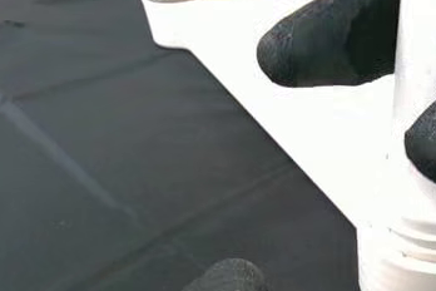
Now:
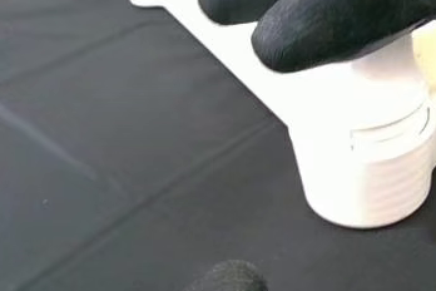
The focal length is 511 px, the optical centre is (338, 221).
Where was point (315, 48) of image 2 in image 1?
moved
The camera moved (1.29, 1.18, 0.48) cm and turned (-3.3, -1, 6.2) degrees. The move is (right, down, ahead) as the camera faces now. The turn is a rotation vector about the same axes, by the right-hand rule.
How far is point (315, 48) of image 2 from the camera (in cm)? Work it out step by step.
Match in image 1: it moved, so can't triangulate
Depth ≈ 13.1 cm
